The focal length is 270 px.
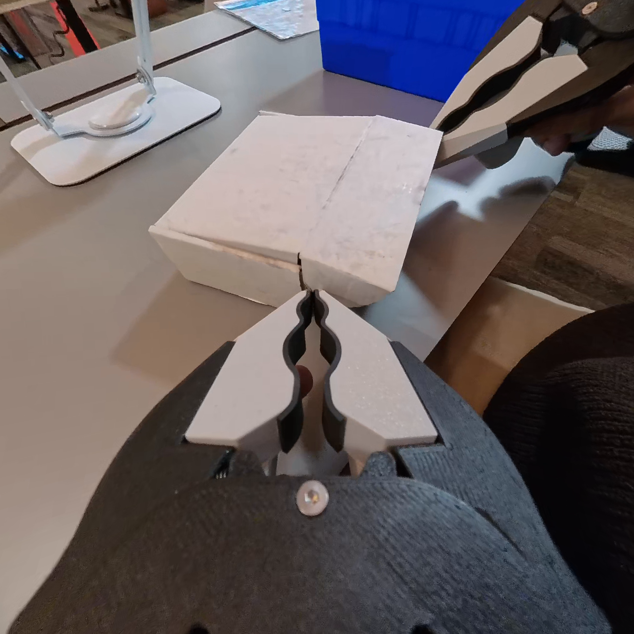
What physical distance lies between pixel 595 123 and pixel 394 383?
0.257 metres

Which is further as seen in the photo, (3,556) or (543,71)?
(543,71)

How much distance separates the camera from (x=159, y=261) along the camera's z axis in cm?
22.5

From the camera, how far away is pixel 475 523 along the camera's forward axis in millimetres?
47

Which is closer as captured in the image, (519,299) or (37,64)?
(519,299)

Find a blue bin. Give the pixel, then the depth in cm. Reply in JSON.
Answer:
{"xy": [394, 44], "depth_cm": 31.9}

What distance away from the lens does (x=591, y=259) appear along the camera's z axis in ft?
3.586

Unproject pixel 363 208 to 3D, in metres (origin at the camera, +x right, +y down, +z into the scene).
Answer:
(0.027, -0.063, 0.156)

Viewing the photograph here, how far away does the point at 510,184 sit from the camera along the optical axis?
0.251 metres

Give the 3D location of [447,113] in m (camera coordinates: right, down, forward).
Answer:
(0.097, -0.150, 0.197)

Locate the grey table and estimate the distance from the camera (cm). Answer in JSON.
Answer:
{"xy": [68, 274], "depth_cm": 22.3}

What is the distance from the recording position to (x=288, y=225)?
15.3 cm

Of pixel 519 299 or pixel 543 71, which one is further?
pixel 519 299

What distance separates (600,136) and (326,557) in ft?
1.197

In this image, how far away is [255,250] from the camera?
15.1 centimetres

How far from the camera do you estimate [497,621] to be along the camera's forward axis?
0.123 feet

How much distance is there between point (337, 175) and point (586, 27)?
0.162 m

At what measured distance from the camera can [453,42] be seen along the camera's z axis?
28.5 cm

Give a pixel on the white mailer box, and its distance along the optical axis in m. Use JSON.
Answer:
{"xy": [284, 202], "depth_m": 0.163}

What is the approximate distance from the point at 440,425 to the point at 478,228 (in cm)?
21.7
